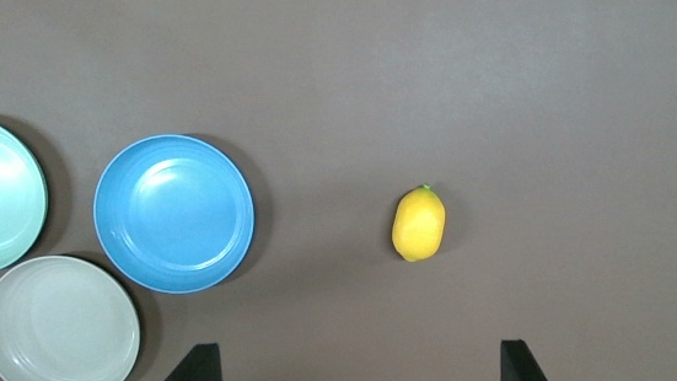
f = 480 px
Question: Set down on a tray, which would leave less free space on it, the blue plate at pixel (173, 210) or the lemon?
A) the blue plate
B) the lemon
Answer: A

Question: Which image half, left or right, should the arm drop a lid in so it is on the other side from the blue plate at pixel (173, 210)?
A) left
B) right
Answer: B

